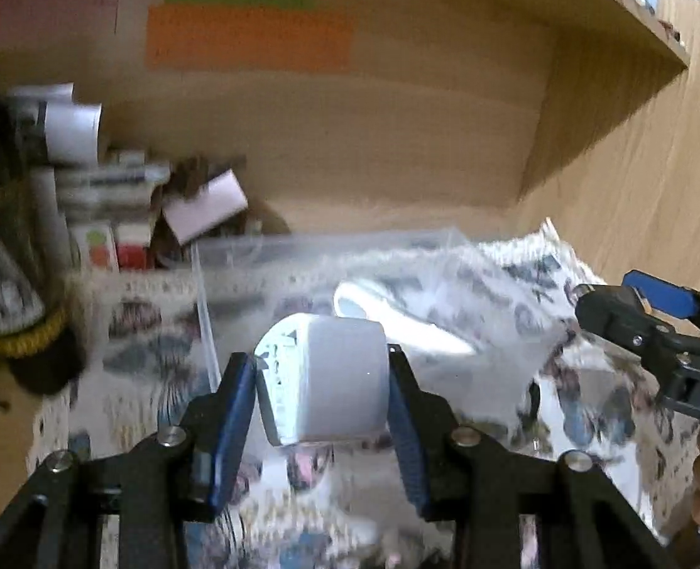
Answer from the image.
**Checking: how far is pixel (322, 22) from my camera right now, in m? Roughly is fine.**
~0.32 m

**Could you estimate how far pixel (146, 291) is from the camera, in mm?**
~289 mm

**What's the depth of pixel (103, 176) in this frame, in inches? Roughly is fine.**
~9 in

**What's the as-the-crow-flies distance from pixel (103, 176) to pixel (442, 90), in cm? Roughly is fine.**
~38 cm

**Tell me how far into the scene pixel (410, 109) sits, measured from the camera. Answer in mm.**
~415 mm

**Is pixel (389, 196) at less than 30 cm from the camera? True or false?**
false

